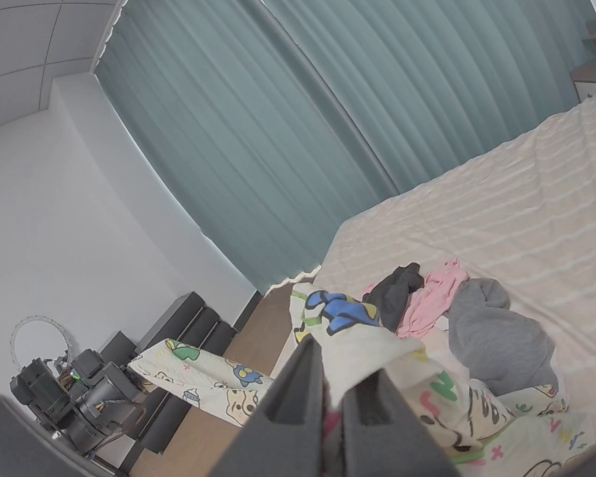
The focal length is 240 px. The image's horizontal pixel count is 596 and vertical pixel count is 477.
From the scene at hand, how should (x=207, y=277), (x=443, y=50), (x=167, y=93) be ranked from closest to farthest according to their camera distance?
(x=443, y=50), (x=167, y=93), (x=207, y=277)

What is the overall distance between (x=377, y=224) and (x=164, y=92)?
6.088ft

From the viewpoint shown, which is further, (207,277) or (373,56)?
(207,277)

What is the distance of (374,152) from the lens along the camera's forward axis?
1.287 meters

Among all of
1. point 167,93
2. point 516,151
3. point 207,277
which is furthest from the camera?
point 207,277

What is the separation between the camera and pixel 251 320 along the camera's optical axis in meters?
2.175

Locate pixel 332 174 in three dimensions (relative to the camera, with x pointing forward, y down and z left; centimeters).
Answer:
(150.4, -41.7, -22.0)

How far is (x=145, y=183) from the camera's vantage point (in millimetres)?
1911

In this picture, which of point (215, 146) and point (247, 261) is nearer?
point (215, 146)

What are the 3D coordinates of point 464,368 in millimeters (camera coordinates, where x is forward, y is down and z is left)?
(353, 250, -297)

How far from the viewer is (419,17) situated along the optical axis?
79.5 cm

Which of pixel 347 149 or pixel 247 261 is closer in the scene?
pixel 347 149

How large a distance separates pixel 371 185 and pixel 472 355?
4.014ft

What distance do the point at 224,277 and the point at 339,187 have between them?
1384 millimetres

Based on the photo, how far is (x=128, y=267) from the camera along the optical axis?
1889mm

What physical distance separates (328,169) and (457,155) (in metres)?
0.800

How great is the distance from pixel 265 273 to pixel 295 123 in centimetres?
143.2

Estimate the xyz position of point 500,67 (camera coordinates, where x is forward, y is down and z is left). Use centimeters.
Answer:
(77.1, -87.1, -104.7)

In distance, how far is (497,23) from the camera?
645 millimetres

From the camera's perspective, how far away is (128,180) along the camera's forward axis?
1797 mm

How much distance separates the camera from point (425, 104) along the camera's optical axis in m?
1.047

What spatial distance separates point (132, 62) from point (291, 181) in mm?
1747

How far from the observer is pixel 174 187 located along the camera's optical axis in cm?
203.5
